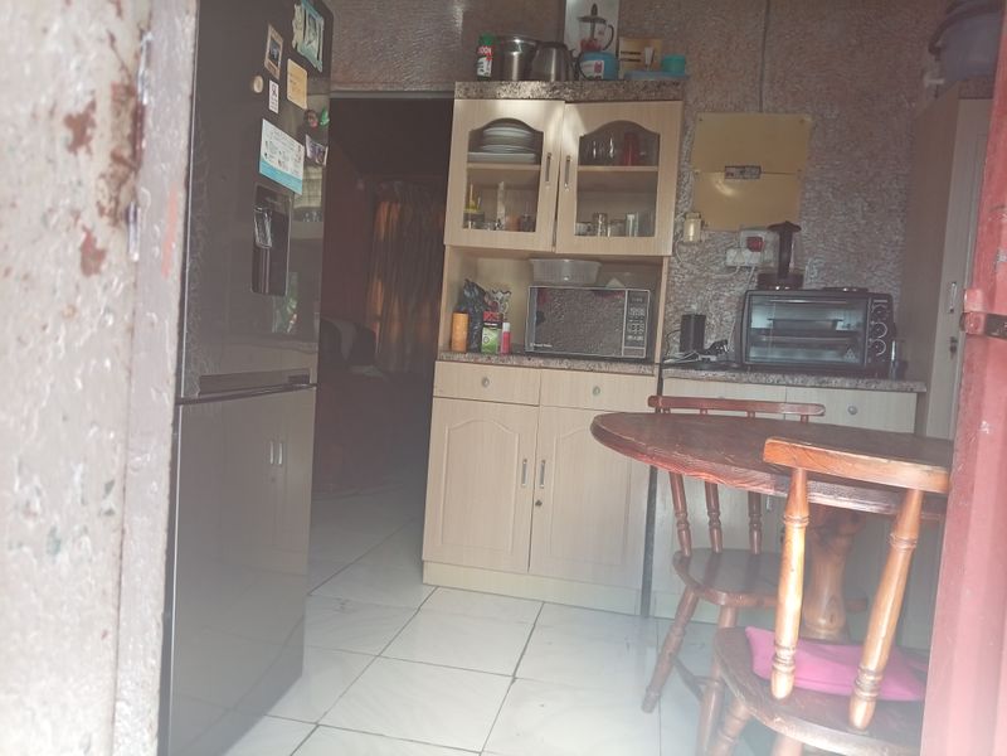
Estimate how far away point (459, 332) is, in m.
2.774
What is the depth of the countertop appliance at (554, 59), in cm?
273.1
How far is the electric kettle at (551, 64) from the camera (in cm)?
273.1
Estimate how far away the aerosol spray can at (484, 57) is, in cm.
276.3
